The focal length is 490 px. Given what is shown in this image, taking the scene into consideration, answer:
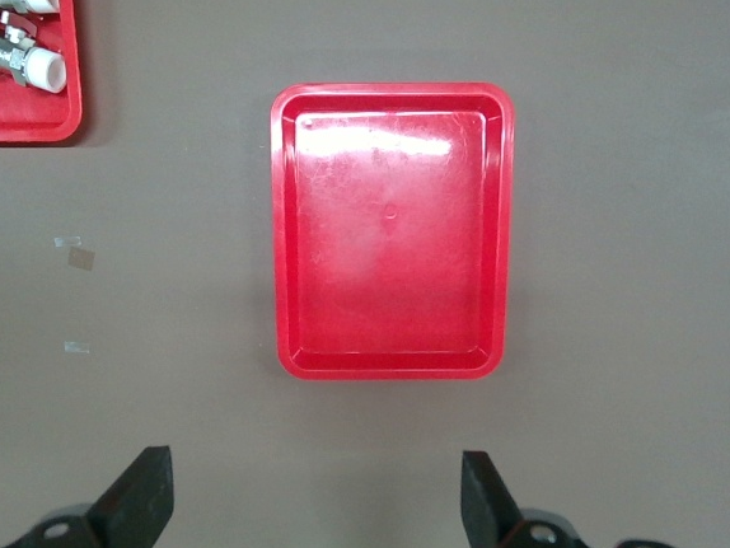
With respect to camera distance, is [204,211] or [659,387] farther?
[659,387]

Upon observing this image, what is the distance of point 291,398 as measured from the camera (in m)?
0.614

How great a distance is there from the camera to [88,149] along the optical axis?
562 mm

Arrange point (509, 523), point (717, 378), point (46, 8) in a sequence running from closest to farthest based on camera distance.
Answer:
point (509, 523) → point (46, 8) → point (717, 378)

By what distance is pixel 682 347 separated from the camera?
1.998ft

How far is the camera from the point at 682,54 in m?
0.554

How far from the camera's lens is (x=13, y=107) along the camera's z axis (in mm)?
550

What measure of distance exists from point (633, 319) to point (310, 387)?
1.327 feet

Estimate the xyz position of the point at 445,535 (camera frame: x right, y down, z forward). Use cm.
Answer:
(10.7, 34.8, 64.7)

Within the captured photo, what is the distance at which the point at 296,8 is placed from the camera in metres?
0.542

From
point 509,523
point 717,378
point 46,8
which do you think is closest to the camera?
point 509,523

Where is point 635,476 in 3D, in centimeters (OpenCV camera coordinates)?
(35.0, 26.2, 63.6)

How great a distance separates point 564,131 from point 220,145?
0.393 m

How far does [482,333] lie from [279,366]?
251 mm

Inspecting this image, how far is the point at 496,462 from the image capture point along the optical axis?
63.0cm

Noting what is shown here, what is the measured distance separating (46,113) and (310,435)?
493 mm

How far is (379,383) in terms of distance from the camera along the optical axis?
0.612m

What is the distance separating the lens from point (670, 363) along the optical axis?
2.007 feet

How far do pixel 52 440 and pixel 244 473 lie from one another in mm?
252

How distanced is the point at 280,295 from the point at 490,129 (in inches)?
11.86

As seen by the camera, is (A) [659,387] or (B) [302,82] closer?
(B) [302,82]

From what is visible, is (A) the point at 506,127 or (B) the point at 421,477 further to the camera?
(B) the point at 421,477

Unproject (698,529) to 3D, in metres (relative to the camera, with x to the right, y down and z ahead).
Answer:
(0.440, 0.338, 0.648)
